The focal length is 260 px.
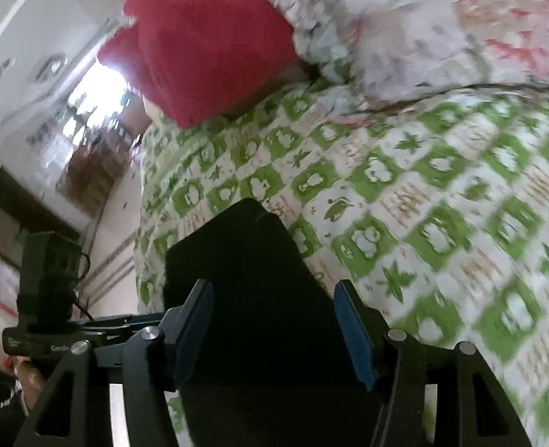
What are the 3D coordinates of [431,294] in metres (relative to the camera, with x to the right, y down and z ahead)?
(0.103, 0.047, 0.141)

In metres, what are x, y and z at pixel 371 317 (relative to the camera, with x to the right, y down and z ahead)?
(0.036, 0.035, 0.085)

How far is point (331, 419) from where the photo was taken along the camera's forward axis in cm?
12.3

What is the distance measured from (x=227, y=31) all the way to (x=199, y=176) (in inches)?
7.46

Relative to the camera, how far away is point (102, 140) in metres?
3.505

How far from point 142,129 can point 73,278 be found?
7.884 ft

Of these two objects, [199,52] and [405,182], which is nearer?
[405,182]

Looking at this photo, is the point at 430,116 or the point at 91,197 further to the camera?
the point at 91,197

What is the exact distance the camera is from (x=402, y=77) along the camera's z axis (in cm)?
19.3

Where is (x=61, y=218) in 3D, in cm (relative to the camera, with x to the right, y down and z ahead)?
(-353.8, -6.1, 314.7)

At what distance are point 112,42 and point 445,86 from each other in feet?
1.295

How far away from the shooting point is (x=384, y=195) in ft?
0.635

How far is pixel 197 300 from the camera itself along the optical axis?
98 millimetres

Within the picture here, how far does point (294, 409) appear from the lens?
0.137m

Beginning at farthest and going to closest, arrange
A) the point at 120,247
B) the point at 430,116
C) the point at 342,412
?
the point at 120,247, the point at 430,116, the point at 342,412

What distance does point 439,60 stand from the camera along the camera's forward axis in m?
0.157

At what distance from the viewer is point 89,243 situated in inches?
116.97

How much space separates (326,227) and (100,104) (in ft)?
15.392

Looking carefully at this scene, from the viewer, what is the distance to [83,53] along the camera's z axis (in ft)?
7.933

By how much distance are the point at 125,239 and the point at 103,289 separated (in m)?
0.562

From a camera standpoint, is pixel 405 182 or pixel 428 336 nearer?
pixel 428 336

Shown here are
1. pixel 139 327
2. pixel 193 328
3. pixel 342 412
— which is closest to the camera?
pixel 193 328

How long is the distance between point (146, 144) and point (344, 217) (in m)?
0.453
